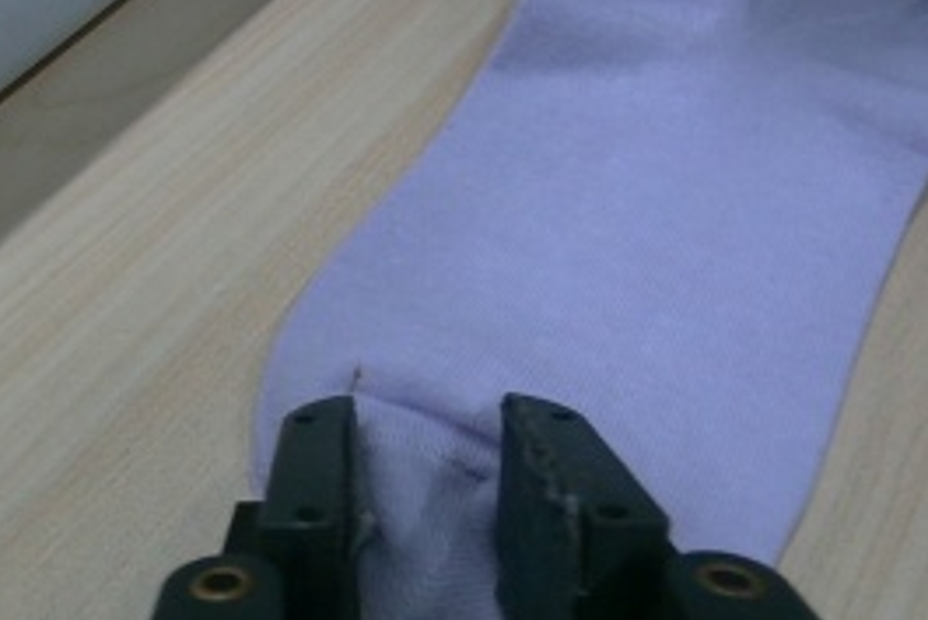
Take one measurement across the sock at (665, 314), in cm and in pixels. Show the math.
Real size: about 8.5 cm
Endpoints: (406, 179), (838, 405)
Size in pixels = sqrt((838 - 406)^2 + (405 - 179)^2) = 488 px
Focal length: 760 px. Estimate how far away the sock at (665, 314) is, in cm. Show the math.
Depth = focal length * real size / size in pixels = 760 * 8.5 / 488 = 13.2 cm
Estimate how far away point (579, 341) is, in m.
0.11
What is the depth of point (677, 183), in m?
0.13
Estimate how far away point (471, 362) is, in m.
0.11
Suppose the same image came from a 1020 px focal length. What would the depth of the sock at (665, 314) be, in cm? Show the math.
Depth = focal length * real size / size in pixels = 1020 * 8.5 / 488 = 17.8 cm
